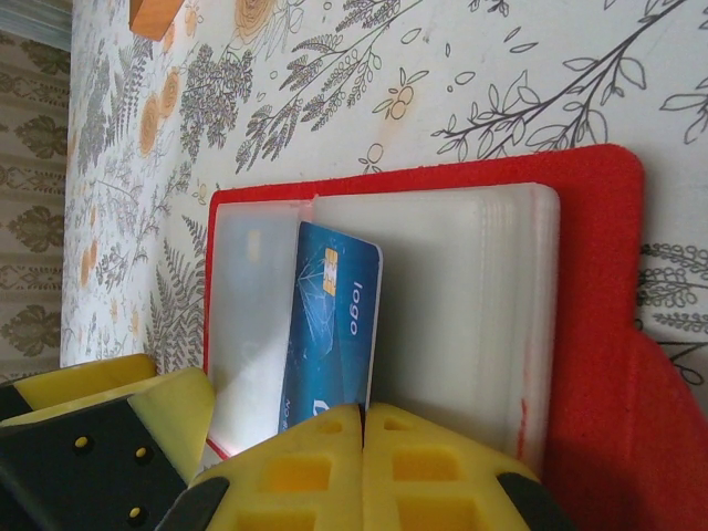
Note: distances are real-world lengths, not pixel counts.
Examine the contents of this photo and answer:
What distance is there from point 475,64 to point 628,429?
3.06 inches

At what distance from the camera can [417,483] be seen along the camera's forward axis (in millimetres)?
62

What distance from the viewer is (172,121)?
0.820 feet

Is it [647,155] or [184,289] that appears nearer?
[647,155]

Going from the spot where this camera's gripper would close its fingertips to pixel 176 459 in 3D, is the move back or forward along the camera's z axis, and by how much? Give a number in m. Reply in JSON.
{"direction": "forward", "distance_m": 0.045}

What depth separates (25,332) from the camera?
56.5 centimetres

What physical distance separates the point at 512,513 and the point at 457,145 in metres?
0.073

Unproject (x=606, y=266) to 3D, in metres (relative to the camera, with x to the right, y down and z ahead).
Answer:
(0.041, 0.000, 0.070)

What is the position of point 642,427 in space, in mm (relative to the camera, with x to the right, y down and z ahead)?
(44, 25, 66)

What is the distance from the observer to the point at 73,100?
1.827 ft

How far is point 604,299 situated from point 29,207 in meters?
0.732

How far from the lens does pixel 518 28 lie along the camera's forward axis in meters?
0.088

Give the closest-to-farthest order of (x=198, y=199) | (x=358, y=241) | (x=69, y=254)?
(x=358, y=241) < (x=198, y=199) < (x=69, y=254)

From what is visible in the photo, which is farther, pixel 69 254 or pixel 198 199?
pixel 69 254

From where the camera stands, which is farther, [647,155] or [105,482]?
[105,482]

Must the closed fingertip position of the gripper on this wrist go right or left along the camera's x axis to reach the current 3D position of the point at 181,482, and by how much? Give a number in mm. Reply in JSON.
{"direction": "left", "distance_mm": 57}

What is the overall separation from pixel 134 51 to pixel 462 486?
379mm

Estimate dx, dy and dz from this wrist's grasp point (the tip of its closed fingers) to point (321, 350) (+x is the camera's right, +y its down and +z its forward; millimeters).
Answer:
(-10, -15, 14)

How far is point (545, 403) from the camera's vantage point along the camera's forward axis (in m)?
0.075

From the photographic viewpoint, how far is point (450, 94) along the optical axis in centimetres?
10.0

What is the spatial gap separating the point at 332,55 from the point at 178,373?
0.399ft

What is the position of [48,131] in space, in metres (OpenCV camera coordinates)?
(-0.460, -0.199, 0.635)

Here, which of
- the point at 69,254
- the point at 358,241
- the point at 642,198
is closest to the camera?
the point at 642,198

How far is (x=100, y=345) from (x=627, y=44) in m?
0.401

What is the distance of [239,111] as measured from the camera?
0.183 meters

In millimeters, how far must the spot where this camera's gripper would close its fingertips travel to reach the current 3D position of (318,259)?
42

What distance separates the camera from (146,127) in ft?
0.949
